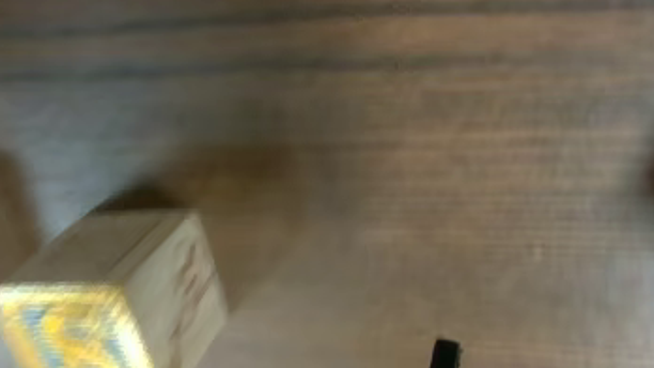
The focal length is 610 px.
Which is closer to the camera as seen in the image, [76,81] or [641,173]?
[641,173]

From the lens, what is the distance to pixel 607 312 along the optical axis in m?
0.120

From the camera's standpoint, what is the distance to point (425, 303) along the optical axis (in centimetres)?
13.1

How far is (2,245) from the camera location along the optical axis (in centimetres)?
16.0

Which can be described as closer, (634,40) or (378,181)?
(634,40)

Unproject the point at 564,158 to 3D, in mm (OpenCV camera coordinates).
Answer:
(43, -5, 109)

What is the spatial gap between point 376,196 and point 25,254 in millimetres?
95

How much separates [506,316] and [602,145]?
4.2cm

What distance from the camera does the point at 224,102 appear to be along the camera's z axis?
0.404ft

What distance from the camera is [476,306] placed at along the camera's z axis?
128 mm

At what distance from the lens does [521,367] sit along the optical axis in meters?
0.131

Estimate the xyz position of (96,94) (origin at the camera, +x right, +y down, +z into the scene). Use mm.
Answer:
(-48, -19, 131)

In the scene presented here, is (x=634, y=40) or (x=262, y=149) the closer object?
(x=634, y=40)

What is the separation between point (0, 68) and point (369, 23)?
0.270 feet

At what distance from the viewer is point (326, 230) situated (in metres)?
0.130

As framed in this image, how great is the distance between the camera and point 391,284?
131 millimetres

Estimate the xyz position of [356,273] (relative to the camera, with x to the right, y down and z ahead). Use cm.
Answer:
(0.7, 1.9, 13.2)

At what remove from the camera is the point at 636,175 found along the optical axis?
0.106 m

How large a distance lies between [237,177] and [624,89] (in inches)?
3.02

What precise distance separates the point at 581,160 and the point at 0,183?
0.431 feet

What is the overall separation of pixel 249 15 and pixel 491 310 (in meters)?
0.077
